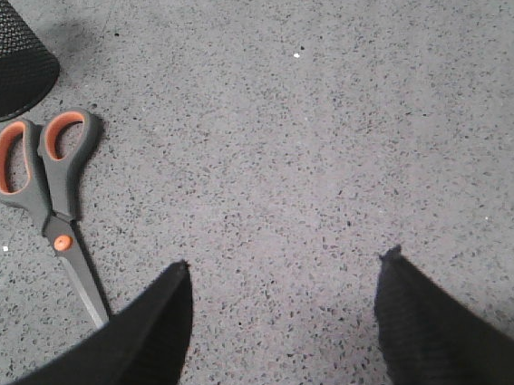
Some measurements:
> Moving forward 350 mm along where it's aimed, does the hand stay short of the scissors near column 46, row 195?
No
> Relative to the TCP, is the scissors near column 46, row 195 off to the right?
No
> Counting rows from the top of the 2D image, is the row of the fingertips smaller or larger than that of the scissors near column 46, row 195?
Larger
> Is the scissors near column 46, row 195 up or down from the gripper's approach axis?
Down
